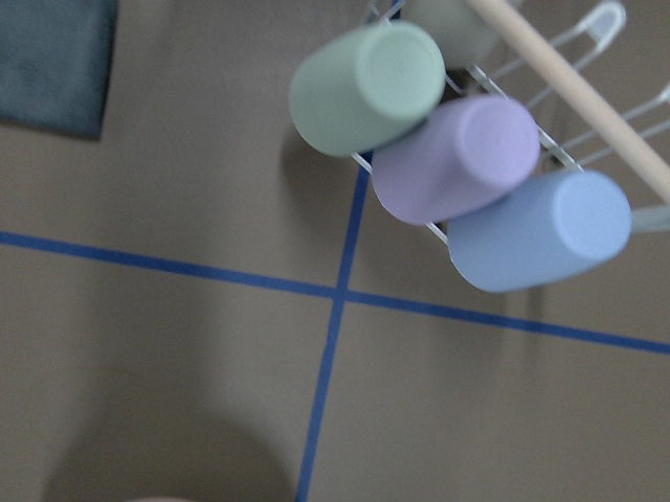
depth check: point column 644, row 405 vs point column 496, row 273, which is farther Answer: I'd go with point column 644, row 405.
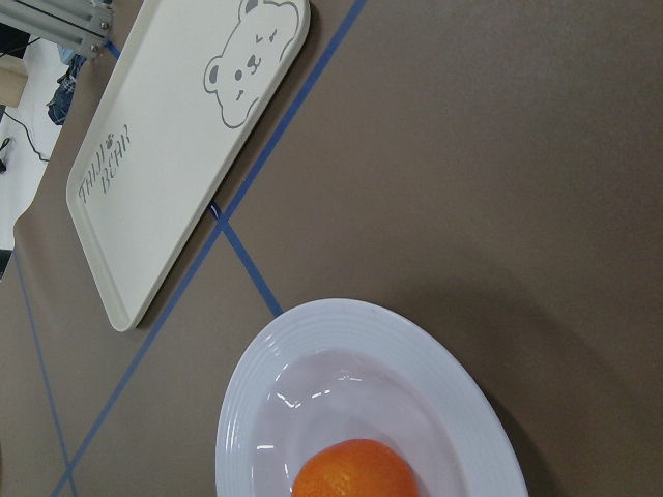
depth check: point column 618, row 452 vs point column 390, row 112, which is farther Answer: I'd go with point column 390, row 112.
